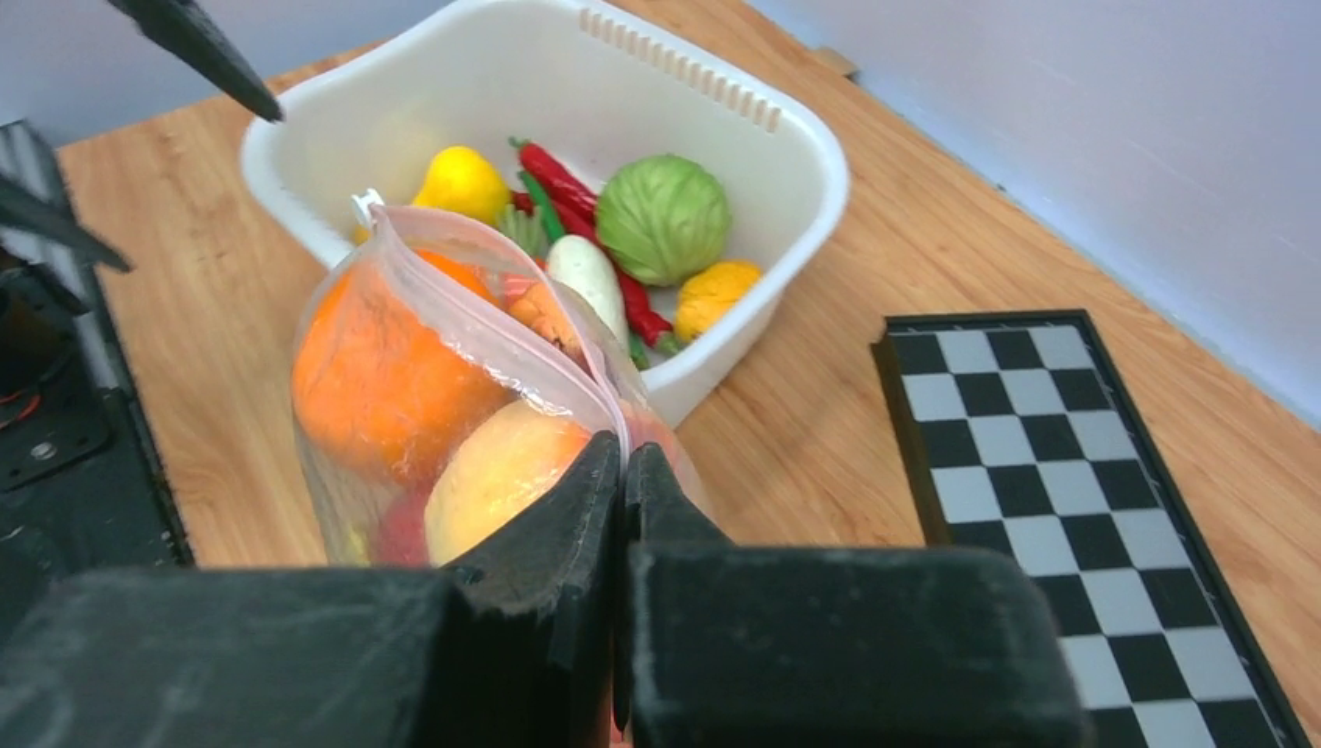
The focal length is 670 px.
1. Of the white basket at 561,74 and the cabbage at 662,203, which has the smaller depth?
The cabbage
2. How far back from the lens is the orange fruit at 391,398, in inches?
8.1in
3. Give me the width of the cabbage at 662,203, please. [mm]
95mm
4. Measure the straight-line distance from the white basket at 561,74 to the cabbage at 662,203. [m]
0.169m
